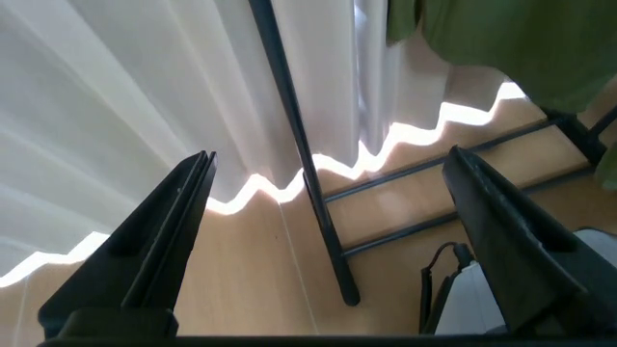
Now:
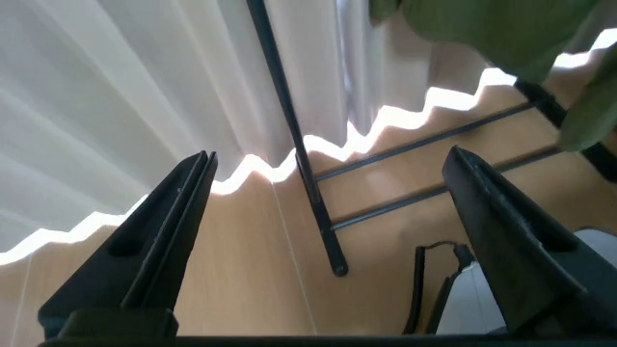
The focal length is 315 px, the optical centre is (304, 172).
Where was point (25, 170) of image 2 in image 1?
[19, 196]
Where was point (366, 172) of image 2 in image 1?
[378, 192]
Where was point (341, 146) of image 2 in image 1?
[352, 165]
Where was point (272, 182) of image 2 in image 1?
[279, 203]
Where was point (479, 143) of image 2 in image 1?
[497, 160]
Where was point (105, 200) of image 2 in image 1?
[102, 220]
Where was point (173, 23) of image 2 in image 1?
[175, 48]
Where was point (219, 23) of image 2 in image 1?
[225, 48]
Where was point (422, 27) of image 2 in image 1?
[446, 52]
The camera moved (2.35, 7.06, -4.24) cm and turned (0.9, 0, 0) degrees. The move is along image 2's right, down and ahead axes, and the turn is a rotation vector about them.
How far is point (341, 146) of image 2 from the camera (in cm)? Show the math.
In image 1: (352, 165)
Lens distortion: small
Without the rotation = (352, 165) rotated by (-0.9, 0, 0) degrees = (352, 170)
Parallax in y = 170 − 146 = 24 px
Pixels from centre = 170 − 172 = -2 px
Depth = (focal length × move down − pixels from centre × move ahead) ÷ parallax = (315 × 7.06 − (-2) × (-4.24)) ÷ 24 = (2223.9 − 8.48) ÷ 24 = 2215.42 ÷ 24 = 92.3 cm
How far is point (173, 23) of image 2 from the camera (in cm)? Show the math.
In image 1: (175, 48)
Lens distortion: small
Without the rotation = (175, 48) rotated by (-0.9, 0, 0) degrees = (176, 54)
Parallax in y = 54 − 23 = 31 px
Pixels from centre = 54 − 172 = -118 px
Depth = (focal length × move down − pixels from centre × move ahead) ÷ parallax = (315 × 7.06 − (-118) × (-4.24)) ÷ 31 = (2223.9 − 500.32) ÷ 31 = 1723.58 ÷ 31 = 55.6 cm
